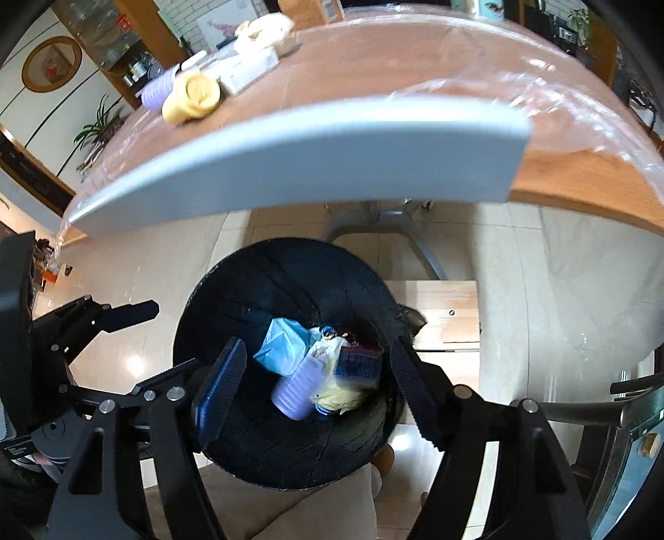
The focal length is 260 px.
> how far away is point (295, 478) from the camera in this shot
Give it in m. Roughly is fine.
0.17 meters.
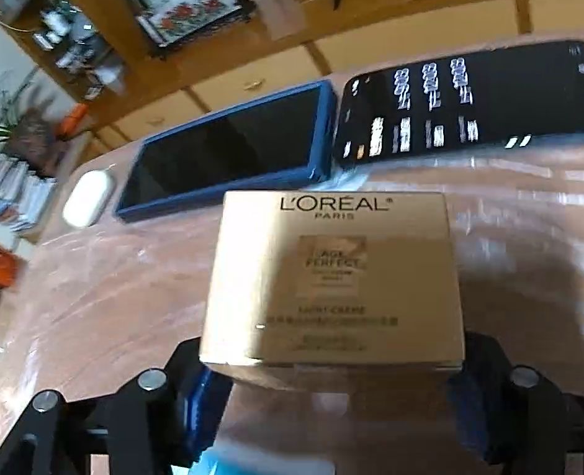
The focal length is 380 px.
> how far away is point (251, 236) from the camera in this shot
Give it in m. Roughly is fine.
0.10 meters.
